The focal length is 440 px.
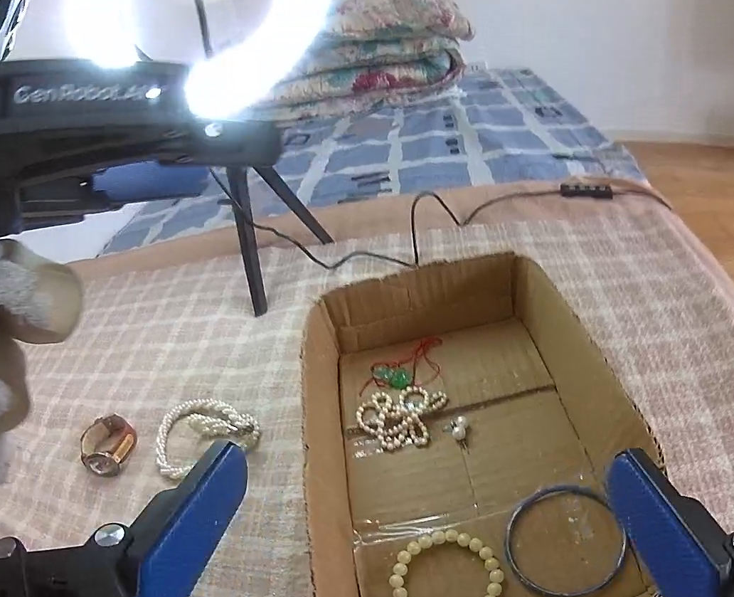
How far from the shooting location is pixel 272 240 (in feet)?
1.845

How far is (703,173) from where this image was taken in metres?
1.167

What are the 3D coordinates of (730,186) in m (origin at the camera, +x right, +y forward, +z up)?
(1.216, 1.072, 0.405)

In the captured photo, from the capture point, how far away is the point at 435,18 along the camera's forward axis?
875 mm

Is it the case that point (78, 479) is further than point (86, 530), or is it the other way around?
point (78, 479)

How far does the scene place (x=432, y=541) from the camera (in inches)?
8.49

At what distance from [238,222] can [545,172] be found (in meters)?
0.447

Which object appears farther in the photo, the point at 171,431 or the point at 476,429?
the point at 171,431

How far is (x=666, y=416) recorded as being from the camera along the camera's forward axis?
9.61 inches

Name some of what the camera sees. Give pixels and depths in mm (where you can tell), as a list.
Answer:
- round cream bead bracelet (446, 580)
- little pearl earring (456, 430): 275 mm
- thin dark blue bangle (567, 541)
- red string (403, 371)
- open brown cardboard box (590, 371): 238 mm
- long pearl necklace (400, 417)

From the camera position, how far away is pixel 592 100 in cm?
139.3

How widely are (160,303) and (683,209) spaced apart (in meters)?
1.307

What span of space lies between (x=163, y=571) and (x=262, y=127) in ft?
0.498

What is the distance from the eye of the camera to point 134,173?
0.569 feet

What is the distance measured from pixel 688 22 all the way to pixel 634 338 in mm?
1656

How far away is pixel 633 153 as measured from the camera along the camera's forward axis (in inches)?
53.54

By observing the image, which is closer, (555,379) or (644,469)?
(644,469)

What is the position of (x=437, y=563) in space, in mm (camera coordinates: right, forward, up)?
(35, 209, -147)
